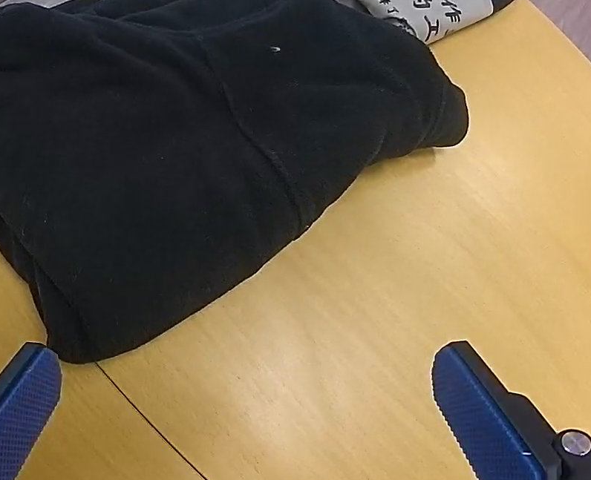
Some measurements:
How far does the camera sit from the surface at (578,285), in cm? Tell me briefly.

In this image, the depth of the surface at (578,285) is roughly 43.0 cm.

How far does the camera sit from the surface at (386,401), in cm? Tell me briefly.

In this image, the depth of the surface at (386,401) is roughly 34.0 cm.

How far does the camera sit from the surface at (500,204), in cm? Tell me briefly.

In this image, the depth of the surface at (500,204) is roughly 43.3 cm.

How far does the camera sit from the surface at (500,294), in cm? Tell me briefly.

In this image, the depth of the surface at (500,294) is roughly 39.9 cm.

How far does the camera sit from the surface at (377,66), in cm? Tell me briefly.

In this image, the depth of the surface at (377,66) is roughly 33.5 cm.

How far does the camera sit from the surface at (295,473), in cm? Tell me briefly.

In this image, the depth of the surface at (295,473) is roughly 30.5 cm.

